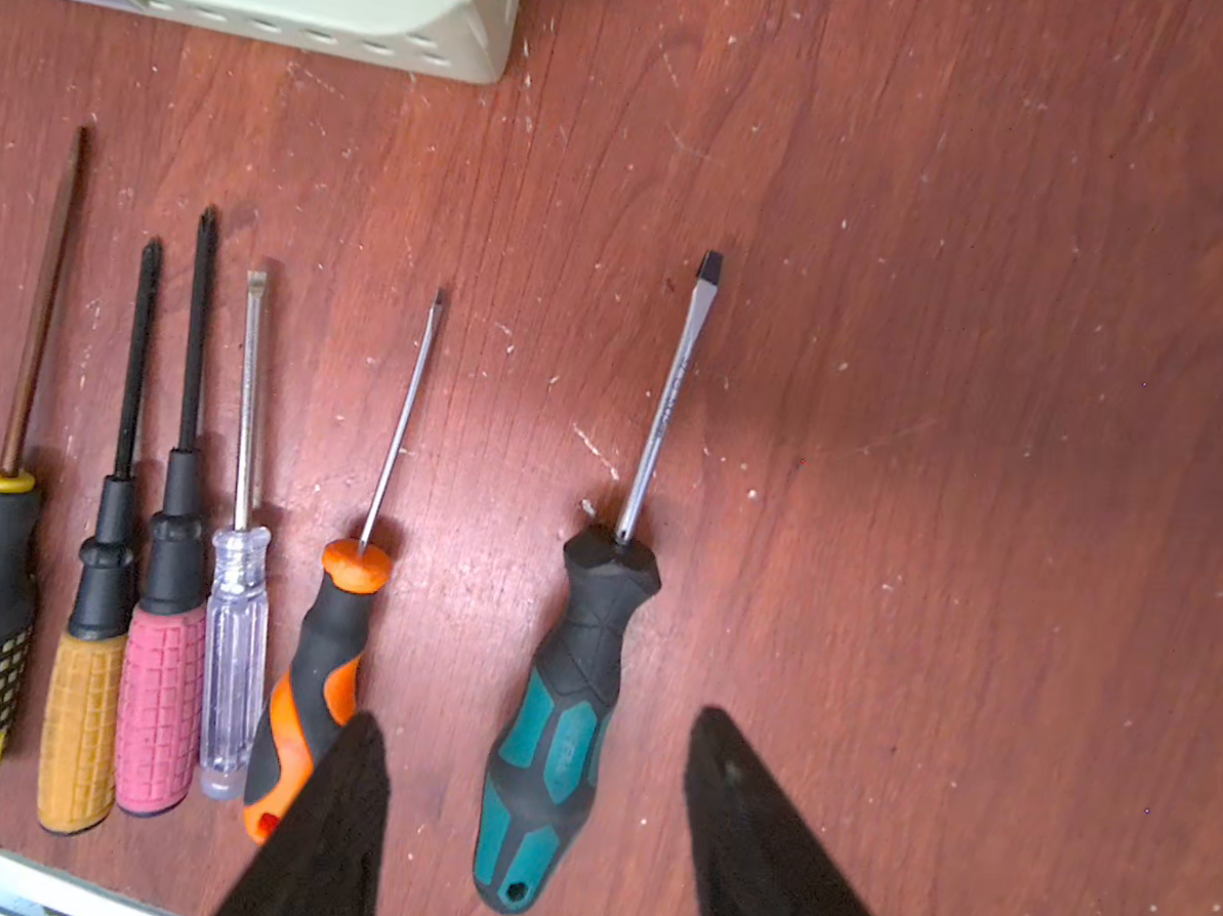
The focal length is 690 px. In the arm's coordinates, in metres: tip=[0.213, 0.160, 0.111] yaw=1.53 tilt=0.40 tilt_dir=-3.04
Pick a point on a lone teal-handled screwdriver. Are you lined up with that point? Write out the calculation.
Lone teal-handled screwdriver: at (588, 621)
Spot straight below the gripper: (575, 546)
Offset right in the image ≈ 0.004 m
Offset up in the image ≈ -0.018 m
Image right, in the arm's axes = (cos(yaw), sin(yaw)) = (cos(1.53), sin(1.53)) = (0.041, 0.999)
Image up, in the arm's axes = (-sin(yaw), cos(yaw)) = (-0.999, 0.041)
Move = offset right × image right + offset up × image up = 0.004 × (0.041, 0.999) + (-0.018) × (-0.999, 0.041) = (0.018, 0.003) m
Target = tip + move = (0.213, 0.160) + (0.018, 0.003) = (0.231, 0.163) m
Distance to move = √(0.018² + 0.003²) = 0.018 m
Lined up (within 0.02 m)? 0.018 < 0.02, so yes
